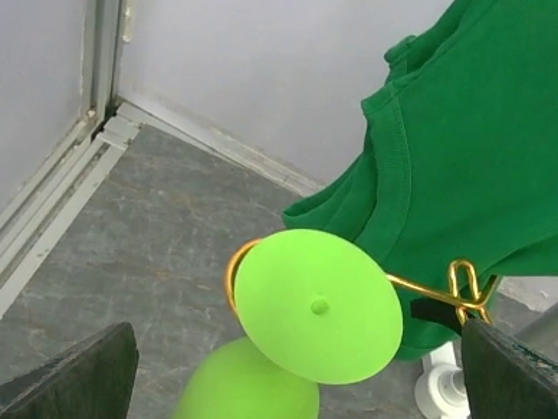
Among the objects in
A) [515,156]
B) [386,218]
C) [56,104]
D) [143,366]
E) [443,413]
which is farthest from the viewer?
[56,104]

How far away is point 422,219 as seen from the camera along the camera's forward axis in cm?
32.5

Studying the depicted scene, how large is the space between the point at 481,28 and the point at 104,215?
1.366ft

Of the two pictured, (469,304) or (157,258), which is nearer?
(469,304)

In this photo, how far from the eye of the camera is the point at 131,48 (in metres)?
0.643

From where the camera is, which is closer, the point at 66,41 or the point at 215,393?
the point at 215,393

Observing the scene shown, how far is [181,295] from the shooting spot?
21.44 inches

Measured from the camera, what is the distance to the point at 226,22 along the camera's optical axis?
0.579 meters

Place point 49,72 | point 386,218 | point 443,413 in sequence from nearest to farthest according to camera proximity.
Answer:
point 386,218 → point 443,413 → point 49,72

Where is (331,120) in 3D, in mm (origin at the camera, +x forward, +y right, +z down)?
(608, 56, -94)

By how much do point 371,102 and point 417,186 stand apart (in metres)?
0.056

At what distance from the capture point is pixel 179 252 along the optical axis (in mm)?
574

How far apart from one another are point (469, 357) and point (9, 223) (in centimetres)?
54.0

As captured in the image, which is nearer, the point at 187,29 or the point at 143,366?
the point at 143,366

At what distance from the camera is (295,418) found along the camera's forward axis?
281mm

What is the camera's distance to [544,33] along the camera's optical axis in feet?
0.842

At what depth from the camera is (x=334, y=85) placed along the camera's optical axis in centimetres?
57.9

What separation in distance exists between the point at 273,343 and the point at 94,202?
414 mm

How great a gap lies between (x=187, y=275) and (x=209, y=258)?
3.2 cm

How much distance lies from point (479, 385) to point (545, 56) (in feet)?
0.614

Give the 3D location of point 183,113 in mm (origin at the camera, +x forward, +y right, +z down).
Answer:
(676, -111, -112)

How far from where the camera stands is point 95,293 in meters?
0.521

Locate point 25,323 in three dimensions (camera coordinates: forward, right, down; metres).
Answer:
(0.485, -0.218, 0.098)
